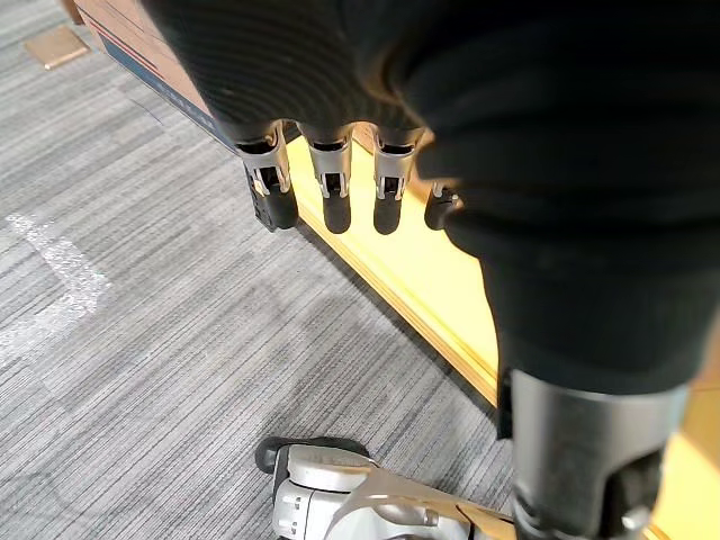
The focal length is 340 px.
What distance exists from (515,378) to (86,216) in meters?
0.80

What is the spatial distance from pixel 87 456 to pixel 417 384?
53.5 cm

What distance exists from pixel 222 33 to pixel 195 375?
60.7 centimetres

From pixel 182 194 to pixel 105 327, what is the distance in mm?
279

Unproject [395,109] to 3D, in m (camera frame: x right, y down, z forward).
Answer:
(0.007, -0.042, 0.084)

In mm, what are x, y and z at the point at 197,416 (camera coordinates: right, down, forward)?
(-276, 224, 549)

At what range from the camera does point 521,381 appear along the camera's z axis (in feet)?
0.23

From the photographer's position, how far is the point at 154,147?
694 mm

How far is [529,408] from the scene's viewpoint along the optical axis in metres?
0.07

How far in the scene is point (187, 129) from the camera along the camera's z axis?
2.355 ft

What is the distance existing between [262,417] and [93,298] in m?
0.36

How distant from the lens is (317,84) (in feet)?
0.24

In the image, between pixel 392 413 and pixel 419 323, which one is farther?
pixel 392 413

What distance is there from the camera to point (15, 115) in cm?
68.5

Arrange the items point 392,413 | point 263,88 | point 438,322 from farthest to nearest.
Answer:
point 392,413, point 438,322, point 263,88

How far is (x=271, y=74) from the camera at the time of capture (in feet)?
0.23

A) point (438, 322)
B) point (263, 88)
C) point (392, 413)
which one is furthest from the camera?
point (392, 413)

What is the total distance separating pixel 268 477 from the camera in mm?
538

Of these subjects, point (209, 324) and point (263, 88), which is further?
point (209, 324)

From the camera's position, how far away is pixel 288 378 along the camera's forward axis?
58.6 centimetres

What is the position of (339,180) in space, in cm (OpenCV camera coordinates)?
(-1.2, -4.3, 14.8)

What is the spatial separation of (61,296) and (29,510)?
325 mm
